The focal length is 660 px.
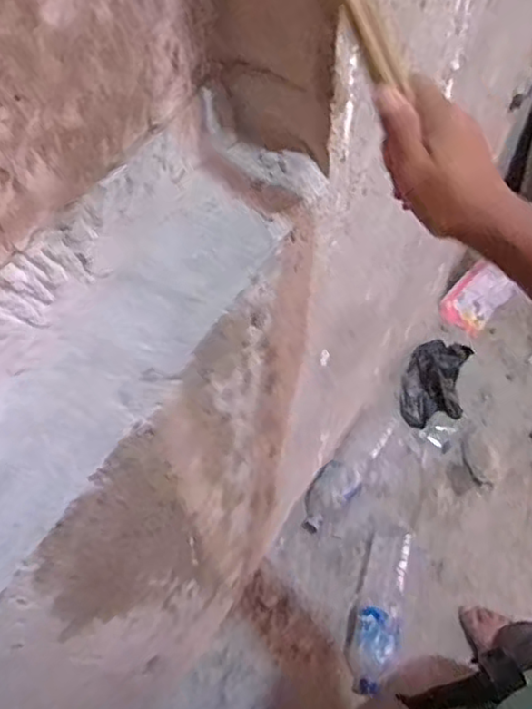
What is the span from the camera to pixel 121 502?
57.4 centimetres

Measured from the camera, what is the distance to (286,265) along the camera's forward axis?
0.646 m

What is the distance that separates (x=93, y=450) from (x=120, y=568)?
0.178 m

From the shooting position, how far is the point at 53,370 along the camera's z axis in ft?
1.729

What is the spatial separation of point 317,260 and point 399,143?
0.870 ft

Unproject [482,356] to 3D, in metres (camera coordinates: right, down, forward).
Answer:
(0.515, 0.004, 1.587)

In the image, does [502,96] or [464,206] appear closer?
[464,206]

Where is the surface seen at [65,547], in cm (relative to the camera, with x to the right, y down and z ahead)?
(-15.6, 15.0, 51.3)

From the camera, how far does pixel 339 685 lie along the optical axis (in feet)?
4.134

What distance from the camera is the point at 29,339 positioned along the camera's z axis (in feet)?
1.712

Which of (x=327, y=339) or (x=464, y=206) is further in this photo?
(x=327, y=339)

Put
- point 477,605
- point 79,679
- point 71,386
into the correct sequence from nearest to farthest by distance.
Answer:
point 71,386
point 79,679
point 477,605

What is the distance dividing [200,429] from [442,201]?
1.050 feet

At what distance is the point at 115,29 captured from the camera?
1.511ft

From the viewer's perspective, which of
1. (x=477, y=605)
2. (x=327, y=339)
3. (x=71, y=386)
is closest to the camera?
(x=71, y=386)

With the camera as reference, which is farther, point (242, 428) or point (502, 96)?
point (502, 96)

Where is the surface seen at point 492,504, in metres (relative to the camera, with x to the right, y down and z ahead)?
(0.482, 0.319, 1.414)

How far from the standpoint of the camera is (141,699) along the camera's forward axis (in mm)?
1194

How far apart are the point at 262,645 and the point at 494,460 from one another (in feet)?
2.076

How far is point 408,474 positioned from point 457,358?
303 mm

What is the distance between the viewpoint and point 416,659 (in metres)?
1.263

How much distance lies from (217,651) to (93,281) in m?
0.953

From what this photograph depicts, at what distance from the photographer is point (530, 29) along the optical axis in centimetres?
111.5
